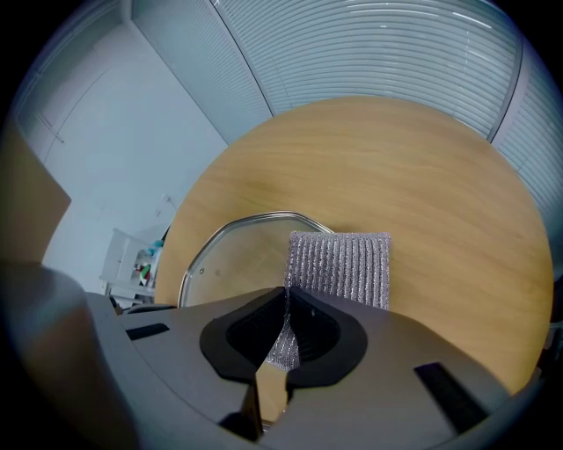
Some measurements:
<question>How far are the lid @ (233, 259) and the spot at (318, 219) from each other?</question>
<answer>13.3 centimeters</answer>
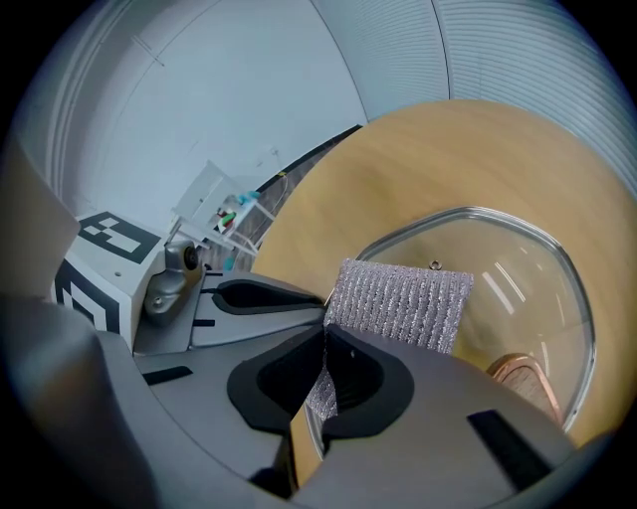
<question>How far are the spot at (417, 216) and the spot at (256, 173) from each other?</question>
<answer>209.3 centimeters</answer>
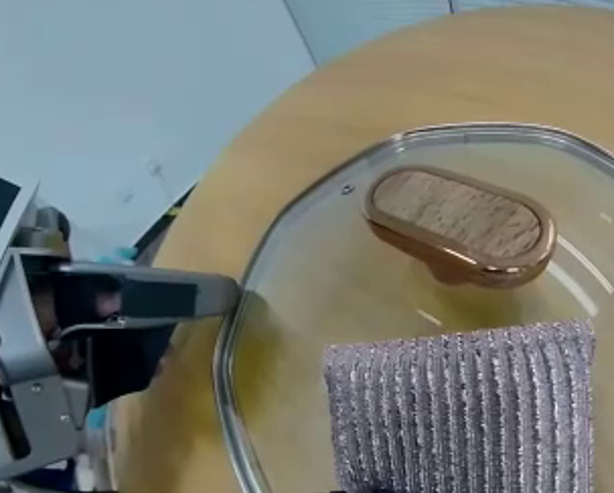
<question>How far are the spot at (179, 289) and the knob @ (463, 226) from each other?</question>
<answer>14.3 centimeters</answer>
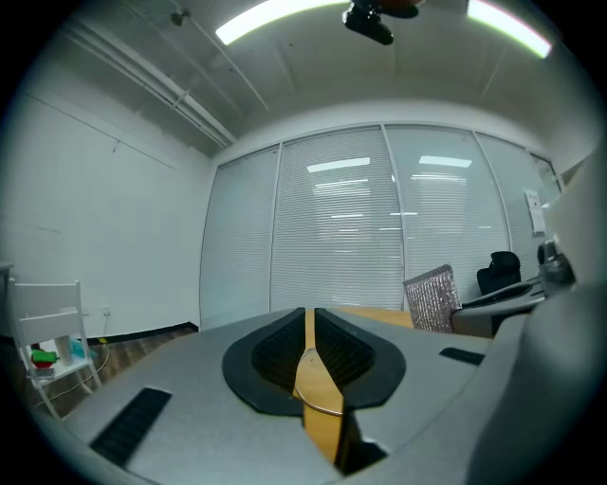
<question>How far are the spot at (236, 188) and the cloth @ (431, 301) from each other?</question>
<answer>172.6 centimeters</answer>
